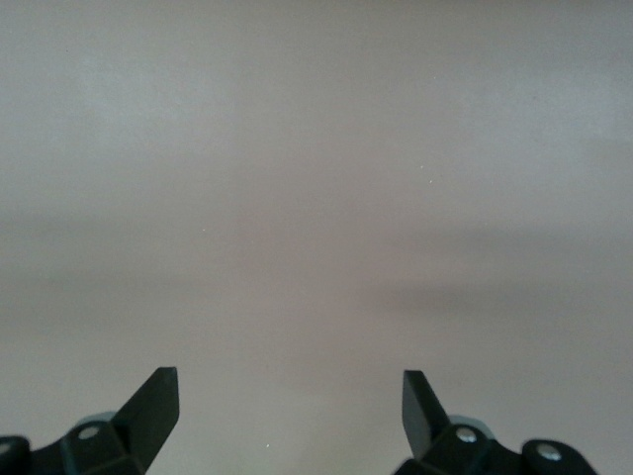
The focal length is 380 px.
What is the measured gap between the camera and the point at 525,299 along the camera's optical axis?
1.779 feet

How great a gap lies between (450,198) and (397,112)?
5.29 inches

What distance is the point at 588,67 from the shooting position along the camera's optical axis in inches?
18.66

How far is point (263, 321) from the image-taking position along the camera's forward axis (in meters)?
0.559

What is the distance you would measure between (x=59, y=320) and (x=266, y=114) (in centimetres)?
43.1

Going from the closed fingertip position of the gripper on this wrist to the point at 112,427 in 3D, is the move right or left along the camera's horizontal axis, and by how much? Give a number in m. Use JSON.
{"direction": "left", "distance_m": 0.051}

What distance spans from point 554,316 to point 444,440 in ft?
1.778

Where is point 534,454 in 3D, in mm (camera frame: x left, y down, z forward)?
(-54, 54, 95)

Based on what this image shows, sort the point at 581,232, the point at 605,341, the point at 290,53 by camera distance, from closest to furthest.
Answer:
the point at 290,53 → the point at 581,232 → the point at 605,341

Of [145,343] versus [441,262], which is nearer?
[441,262]

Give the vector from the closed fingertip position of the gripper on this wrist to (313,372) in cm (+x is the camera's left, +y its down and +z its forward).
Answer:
(-0.2, 14.1, 41.1)

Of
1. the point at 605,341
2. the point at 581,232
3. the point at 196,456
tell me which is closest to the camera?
the point at 581,232

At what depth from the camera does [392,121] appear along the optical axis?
1.619 feet

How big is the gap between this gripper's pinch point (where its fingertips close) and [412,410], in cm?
5.4

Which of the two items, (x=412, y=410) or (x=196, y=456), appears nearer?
(x=412, y=410)

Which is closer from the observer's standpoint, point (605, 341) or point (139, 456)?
point (139, 456)

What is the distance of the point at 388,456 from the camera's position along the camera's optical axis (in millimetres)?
605

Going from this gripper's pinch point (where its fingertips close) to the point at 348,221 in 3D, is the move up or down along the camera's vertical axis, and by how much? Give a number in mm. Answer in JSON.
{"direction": "up", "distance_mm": 84}

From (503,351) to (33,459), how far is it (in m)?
0.586

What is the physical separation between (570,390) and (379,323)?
0.311 metres

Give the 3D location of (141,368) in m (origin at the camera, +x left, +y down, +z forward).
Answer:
(0.270, 0.198, 0.580)

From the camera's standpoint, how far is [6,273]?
21.67 inches

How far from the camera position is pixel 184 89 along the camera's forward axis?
49.0 cm

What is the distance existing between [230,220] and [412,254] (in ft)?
0.839

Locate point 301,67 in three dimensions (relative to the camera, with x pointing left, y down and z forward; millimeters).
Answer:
(22, -216, 481)

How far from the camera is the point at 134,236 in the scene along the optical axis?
53.4 centimetres

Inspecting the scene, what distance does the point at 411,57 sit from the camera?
1.562ft
